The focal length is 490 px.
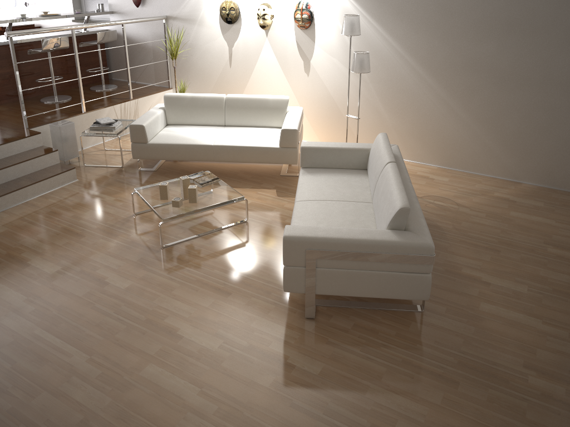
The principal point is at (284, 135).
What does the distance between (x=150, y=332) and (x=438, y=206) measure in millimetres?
2800

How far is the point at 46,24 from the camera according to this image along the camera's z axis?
8.32m

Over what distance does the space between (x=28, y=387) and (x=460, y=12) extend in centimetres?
467

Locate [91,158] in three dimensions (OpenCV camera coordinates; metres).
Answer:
(-2.28, 0.27, 5.73)

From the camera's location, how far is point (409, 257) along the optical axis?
286 cm

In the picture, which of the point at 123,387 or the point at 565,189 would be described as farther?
the point at 565,189

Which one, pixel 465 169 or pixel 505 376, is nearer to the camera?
pixel 505 376

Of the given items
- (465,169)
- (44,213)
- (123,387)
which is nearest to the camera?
(123,387)

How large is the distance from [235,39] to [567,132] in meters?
3.99

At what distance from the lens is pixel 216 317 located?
3.09m

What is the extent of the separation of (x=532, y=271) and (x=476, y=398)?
1396 millimetres

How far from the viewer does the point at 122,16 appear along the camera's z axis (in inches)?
289

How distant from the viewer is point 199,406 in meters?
2.46

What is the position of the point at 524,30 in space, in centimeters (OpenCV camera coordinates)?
(229, -101, 467)

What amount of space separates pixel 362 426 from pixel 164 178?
11.2 ft

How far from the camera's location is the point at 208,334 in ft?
9.67

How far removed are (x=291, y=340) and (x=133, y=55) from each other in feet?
18.7

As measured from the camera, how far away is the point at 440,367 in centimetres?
269

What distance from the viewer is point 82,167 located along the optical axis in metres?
5.47

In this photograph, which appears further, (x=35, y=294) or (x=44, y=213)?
(x=44, y=213)

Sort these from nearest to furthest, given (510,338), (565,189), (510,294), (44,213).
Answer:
(510,338) < (510,294) < (44,213) < (565,189)

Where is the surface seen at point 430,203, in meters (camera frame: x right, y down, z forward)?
(1.38, 0.64, 4.61)

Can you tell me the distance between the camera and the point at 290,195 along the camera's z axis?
477 centimetres
